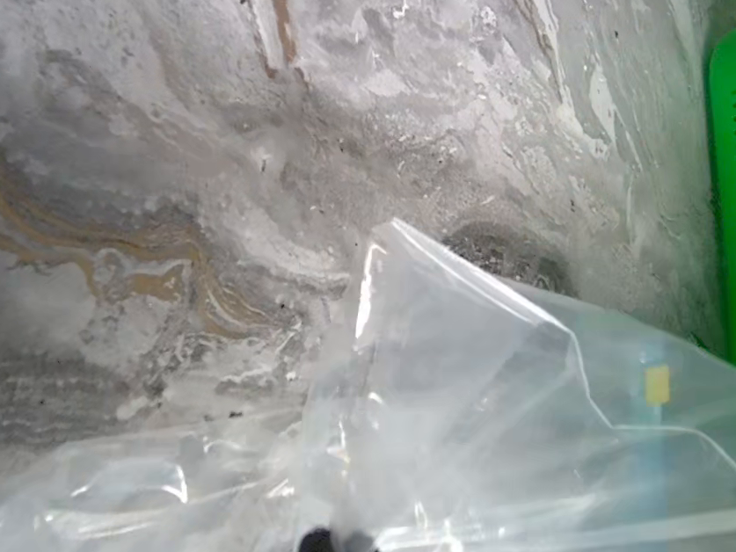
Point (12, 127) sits 122 millimetres from the camera.
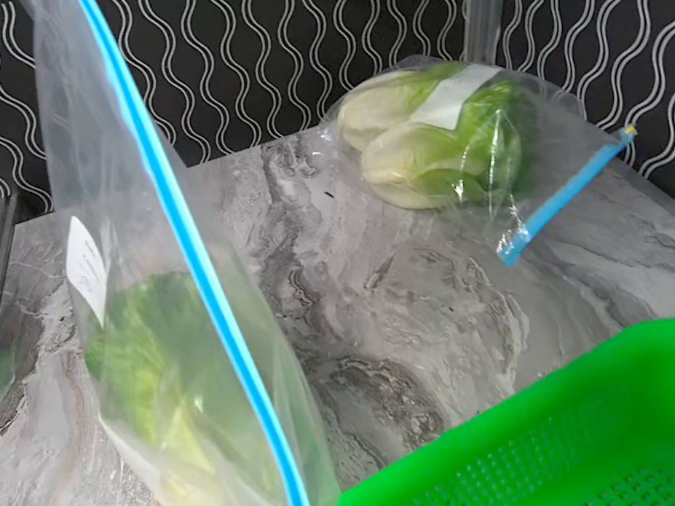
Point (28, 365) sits 475 millimetres from the camera.
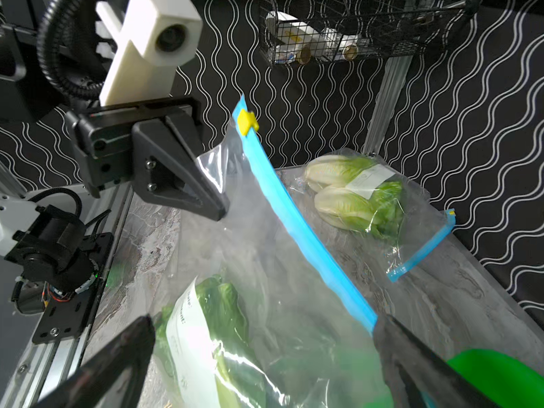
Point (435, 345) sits 367 millimetres from the camera.
